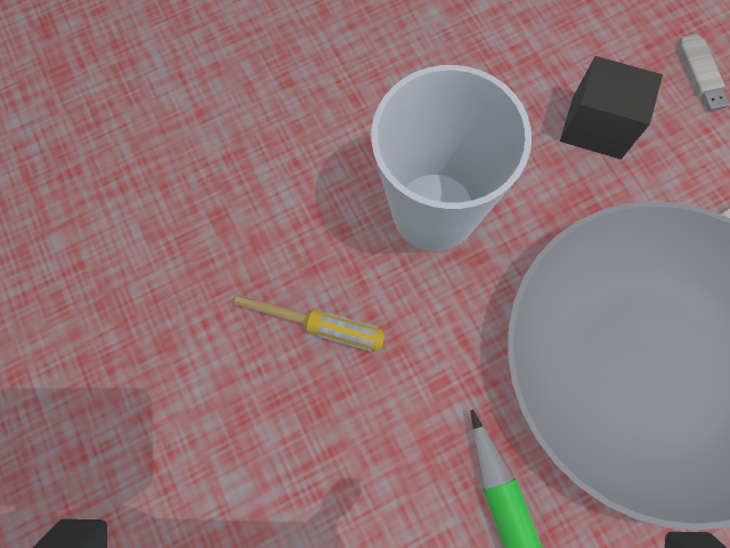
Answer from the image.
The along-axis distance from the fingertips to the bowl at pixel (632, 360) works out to 0.218 m.
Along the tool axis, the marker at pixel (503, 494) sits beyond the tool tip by 0.184 m.
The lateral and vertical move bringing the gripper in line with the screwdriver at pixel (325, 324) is 0.022 m left and 0.006 m up.
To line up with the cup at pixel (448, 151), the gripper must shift right.
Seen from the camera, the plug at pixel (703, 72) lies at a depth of 0.386 m.
